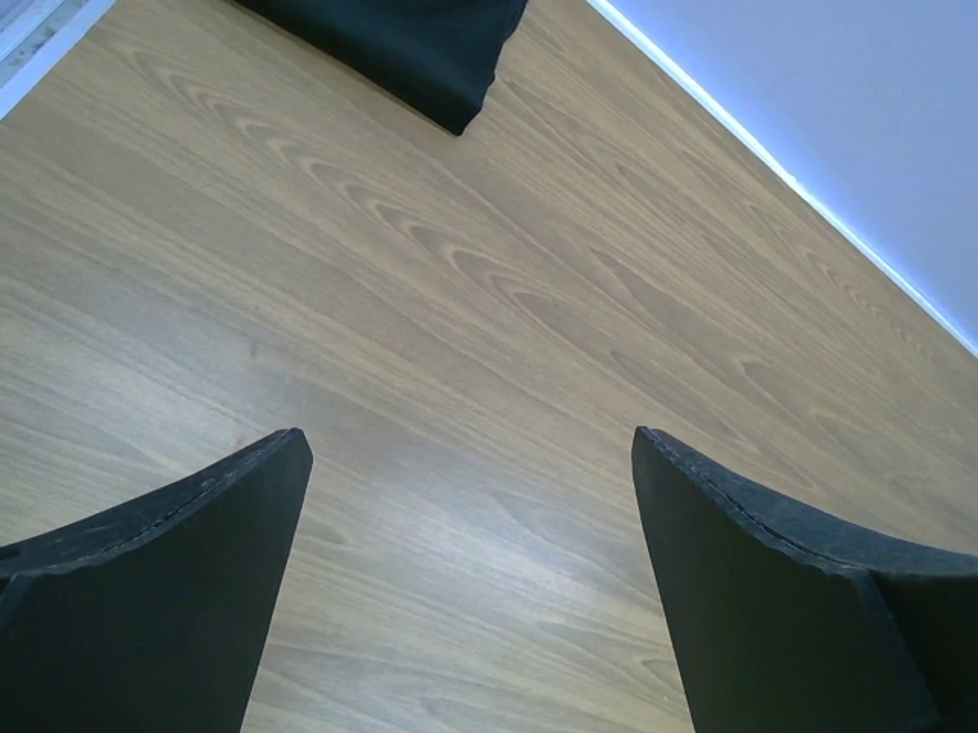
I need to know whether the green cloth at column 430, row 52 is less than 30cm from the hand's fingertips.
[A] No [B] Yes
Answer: A
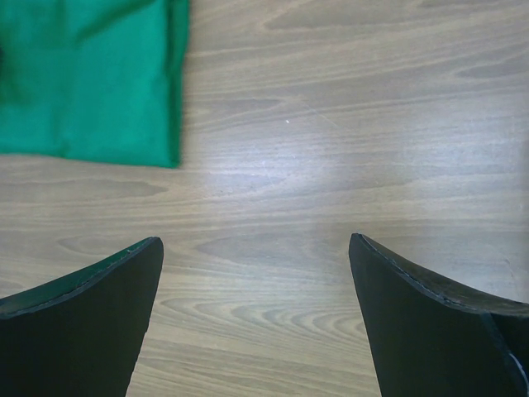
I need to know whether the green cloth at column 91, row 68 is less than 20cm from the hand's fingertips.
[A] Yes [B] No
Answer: B
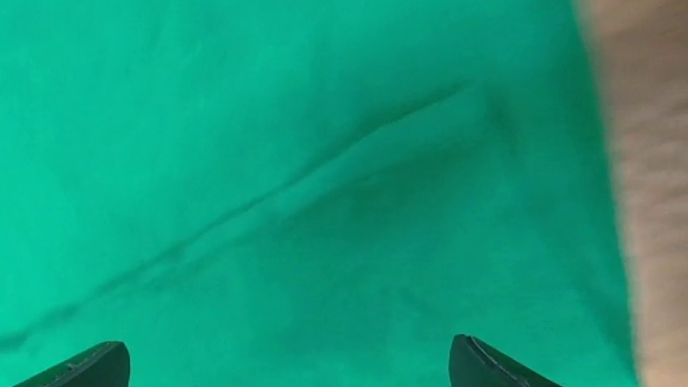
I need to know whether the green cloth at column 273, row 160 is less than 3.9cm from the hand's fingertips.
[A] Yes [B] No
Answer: B
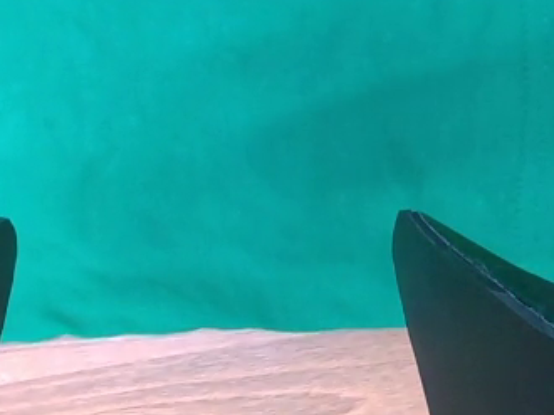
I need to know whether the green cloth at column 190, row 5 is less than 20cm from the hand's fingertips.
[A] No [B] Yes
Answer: B
